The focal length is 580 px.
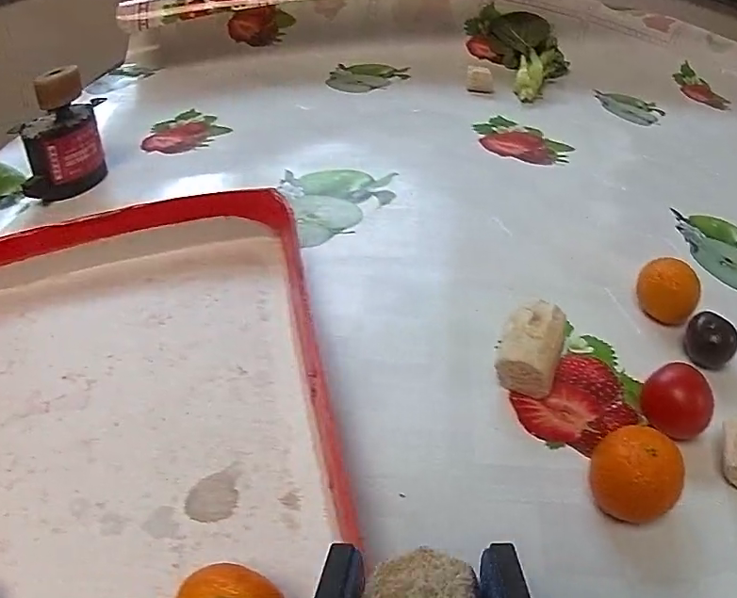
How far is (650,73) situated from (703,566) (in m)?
0.642

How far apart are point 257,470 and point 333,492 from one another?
37 mm

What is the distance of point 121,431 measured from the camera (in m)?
0.219

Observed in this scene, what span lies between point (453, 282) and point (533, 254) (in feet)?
0.184

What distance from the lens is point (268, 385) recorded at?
0.786 ft

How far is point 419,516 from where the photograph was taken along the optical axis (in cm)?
19.3

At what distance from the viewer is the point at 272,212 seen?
309 millimetres

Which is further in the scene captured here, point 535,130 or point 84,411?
point 535,130

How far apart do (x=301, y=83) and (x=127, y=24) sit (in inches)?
7.99

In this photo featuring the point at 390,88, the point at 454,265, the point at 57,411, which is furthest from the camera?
the point at 390,88

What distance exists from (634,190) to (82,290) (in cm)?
36.7

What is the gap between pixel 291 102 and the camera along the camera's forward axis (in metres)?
0.494

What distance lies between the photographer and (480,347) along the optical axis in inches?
10.23

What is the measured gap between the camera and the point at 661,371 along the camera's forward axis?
21.8 cm

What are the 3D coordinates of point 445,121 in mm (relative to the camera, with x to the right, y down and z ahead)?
(60, -147, 461)

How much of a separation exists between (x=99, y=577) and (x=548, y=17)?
661 mm

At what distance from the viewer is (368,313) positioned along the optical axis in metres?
0.277

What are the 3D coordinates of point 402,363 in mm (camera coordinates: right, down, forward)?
(15, 28, 251)

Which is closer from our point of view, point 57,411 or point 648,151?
point 57,411

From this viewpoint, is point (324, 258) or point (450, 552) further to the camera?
point (324, 258)

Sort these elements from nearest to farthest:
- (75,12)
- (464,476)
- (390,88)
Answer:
1. (464,476)
2. (390,88)
3. (75,12)

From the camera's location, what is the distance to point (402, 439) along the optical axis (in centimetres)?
21.9

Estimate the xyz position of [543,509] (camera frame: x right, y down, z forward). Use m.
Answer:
(0.064, 0.076, 0.195)
